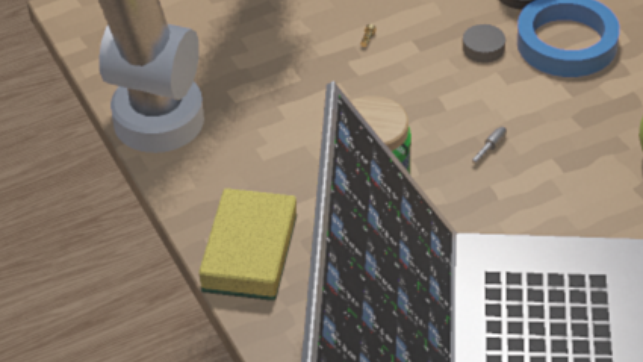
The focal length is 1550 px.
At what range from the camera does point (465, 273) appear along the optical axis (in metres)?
1.42

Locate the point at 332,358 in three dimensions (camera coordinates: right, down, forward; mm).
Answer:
(8, 132, 1149)

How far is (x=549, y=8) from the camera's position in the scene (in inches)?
65.41

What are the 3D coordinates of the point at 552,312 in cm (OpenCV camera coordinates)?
(20.7, 11.8, 138.3)

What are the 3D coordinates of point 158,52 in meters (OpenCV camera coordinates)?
(-0.155, -0.122, 1.475)

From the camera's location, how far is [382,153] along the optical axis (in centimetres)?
136.1

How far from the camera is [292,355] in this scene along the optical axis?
54.07 inches

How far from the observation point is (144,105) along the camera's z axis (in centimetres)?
152.9

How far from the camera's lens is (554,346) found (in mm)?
1357

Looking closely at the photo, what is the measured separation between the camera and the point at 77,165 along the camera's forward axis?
258.7cm

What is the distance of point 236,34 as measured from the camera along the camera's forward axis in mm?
1676

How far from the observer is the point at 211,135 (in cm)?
156.9
